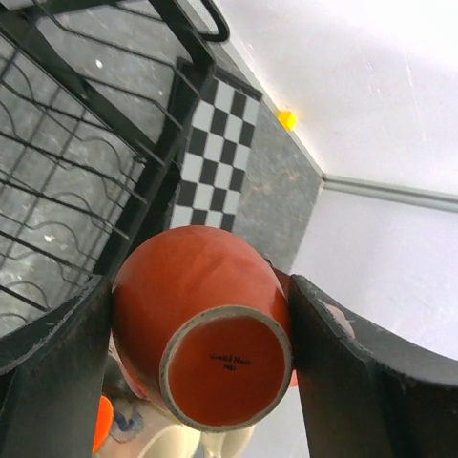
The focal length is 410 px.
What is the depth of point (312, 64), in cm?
61.3
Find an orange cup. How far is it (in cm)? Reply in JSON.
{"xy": [200, 319], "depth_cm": 10.7}
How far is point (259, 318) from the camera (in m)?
0.110
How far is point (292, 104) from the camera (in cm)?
74.6
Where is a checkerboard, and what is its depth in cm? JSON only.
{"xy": [225, 114], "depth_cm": 58.7}
